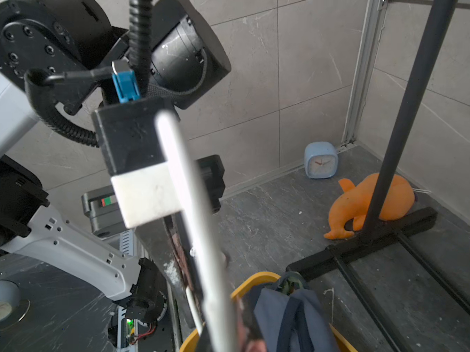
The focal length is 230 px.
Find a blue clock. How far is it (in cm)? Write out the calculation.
Position in the image: (321, 157)
Edge pixels: (320, 142), (322, 178)
Size in pixels = √((322 - 320)² + (178 - 142)²) = 36 px
Real size ≈ 10.3 cm
Depth = focal length × real size / size in pixels = 230 × 10.3 / 36 = 65.8 cm
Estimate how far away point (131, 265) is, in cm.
41.6
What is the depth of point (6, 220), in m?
0.28
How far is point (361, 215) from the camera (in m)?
0.58
